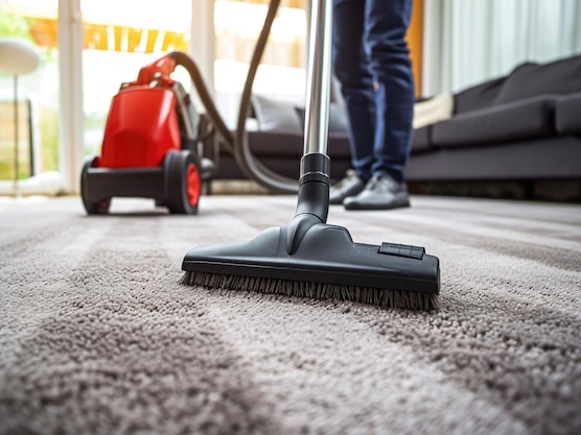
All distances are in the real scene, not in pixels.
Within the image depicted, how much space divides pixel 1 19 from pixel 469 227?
12.6ft

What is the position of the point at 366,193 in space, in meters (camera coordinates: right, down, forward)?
(0.25, -0.08, 1.49)

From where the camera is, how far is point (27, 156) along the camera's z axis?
371cm

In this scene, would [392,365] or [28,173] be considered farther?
[28,173]

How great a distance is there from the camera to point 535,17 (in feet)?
11.5

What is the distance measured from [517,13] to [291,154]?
221 cm

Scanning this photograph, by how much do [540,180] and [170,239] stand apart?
229 centimetres

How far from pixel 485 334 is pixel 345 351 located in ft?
0.34

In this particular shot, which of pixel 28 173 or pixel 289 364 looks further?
pixel 28 173

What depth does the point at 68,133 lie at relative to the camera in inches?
147

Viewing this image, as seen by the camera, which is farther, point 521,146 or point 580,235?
point 521,146

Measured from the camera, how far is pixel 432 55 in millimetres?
4608

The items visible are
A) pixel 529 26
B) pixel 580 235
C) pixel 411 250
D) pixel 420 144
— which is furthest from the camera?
pixel 529 26

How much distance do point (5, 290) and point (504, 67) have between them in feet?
13.9

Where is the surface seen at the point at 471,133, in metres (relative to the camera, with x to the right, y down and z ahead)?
(0.95, -0.44, 2.39)

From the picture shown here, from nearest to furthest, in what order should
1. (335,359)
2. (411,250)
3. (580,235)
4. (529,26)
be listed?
(335,359) < (411,250) < (580,235) < (529,26)

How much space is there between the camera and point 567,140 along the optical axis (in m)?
1.97

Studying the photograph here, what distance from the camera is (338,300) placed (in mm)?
390

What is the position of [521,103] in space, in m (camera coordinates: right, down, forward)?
(1.06, -0.52, 2.12)

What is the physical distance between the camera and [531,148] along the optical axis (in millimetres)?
2147

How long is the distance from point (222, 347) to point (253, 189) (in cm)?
323

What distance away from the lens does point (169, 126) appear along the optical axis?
4.32 feet

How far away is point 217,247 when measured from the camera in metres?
0.44
